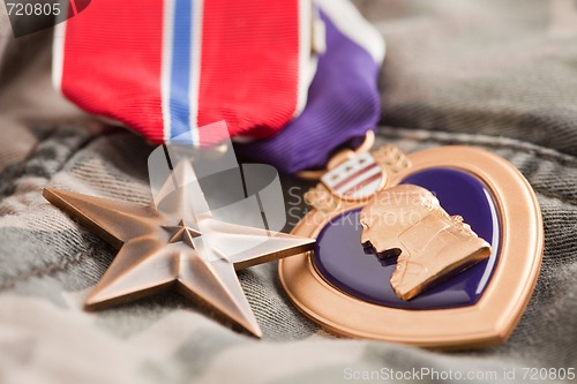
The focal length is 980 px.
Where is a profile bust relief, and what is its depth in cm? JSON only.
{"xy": [419, 239], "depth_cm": 12.7}
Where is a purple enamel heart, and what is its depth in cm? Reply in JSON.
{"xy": [376, 272], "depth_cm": 12.7}
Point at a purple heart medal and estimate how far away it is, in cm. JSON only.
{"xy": [418, 247], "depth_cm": 12.6}
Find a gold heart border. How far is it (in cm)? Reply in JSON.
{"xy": [435, 322], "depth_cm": 12.0}
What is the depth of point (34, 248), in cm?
12.4
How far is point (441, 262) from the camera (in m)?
0.123
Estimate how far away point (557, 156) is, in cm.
14.3
